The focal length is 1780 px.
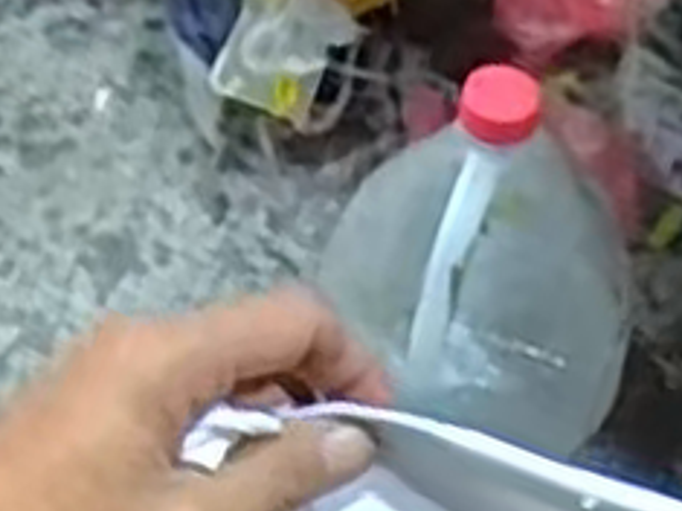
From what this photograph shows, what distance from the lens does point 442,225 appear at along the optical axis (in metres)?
0.887

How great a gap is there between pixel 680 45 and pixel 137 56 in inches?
14.37

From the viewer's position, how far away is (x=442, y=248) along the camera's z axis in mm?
887

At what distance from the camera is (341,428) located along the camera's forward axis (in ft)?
1.443

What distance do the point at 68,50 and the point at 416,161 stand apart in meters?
0.359

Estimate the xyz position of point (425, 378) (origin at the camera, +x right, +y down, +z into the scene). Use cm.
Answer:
(4.4, 6.4, 91.8)

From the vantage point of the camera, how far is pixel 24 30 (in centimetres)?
121.5

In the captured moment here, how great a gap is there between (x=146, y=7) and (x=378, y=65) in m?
0.173

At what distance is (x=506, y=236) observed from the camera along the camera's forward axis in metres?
0.914

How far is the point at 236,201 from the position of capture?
44.03 inches

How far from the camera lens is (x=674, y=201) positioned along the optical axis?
1.076m

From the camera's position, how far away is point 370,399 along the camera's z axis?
437 millimetres

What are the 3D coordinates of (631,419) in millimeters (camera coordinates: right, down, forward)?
(165, 94, 1004)

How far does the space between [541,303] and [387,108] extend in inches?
11.16

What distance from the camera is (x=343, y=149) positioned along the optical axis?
45.93 inches

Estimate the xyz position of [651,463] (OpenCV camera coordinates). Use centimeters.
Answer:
(17.5, 11.8, 99.3)
